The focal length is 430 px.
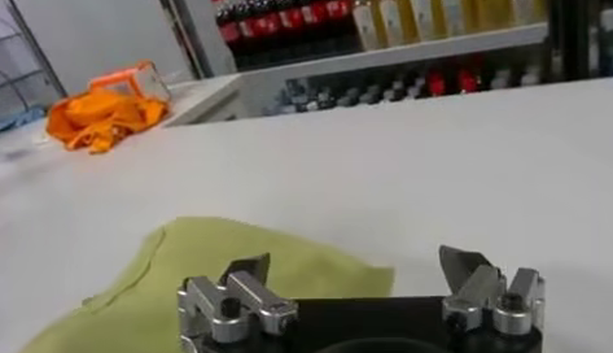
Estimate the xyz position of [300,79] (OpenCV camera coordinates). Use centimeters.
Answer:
(-1.9, -33.0, 147.2)

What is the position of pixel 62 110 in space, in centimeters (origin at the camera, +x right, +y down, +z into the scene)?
(-49.3, -13.4, 91.6)

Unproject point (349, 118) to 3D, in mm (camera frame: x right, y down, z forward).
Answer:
(56, -75, 555)

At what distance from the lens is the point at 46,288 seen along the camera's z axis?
44.2 cm

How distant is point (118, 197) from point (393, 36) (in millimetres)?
728

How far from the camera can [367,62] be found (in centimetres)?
106.2

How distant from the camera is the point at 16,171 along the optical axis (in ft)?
2.862

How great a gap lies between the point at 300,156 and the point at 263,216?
0.368ft

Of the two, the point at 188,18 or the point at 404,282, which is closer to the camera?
the point at 404,282

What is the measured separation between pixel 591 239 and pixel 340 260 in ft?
0.557

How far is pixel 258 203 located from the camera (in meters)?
0.447

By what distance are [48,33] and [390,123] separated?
259.6 cm

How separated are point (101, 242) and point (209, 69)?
174.0 cm

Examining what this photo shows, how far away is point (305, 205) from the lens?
0.412m

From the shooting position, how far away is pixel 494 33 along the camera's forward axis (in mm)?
878

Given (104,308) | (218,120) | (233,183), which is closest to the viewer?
(104,308)

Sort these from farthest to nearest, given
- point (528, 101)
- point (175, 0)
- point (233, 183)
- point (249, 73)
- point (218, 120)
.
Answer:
point (175, 0) > point (249, 73) > point (218, 120) > point (233, 183) > point (528, 101)

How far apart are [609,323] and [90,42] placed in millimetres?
2641

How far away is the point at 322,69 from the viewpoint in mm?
1140

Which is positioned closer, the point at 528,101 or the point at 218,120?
the point at 528,101

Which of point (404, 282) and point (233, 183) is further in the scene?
point (233, 183)

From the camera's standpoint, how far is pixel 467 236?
301 millimetres

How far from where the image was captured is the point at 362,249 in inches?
13.00
